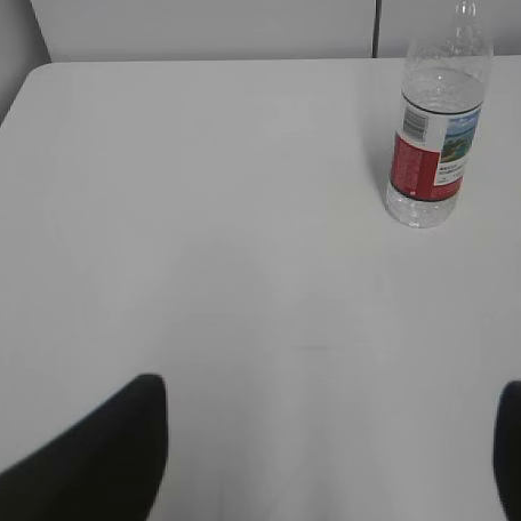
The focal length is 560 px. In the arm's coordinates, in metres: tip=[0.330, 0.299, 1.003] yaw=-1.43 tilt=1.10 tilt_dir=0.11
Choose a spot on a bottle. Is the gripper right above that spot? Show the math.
Bottle: pixel (438, 127)
Spot straight below the gripper: below the picture
Error right in the picture ≈ 0.083 m
Error up in the picture ≈ 0.298 m
Picture right, in the arm's axes = (cos(yaw), sin(yaw)) = (cos(-1.43), sin(-1.43)) = (0.140, -0.990)
Picture up, in the arm's axes = (-sin(yaw), cos(yaw)) = (0.990, 0.140)
Move = error right * picture right + error up * picture up = 0.083 * (0.140, -0.990) + 0.298 * (0.990, 0.140) = (0.307, -0.040) m
New position = tip + move = (0.330, 0.299) + (0.307, -0.040) = (0.637, 0.259) m
Distance to move = sqrt(0.307^2 + (-0.040)^2) = 0.310 m
Lined up (within 0.02 m)? 0.310 >= 0.02, so no
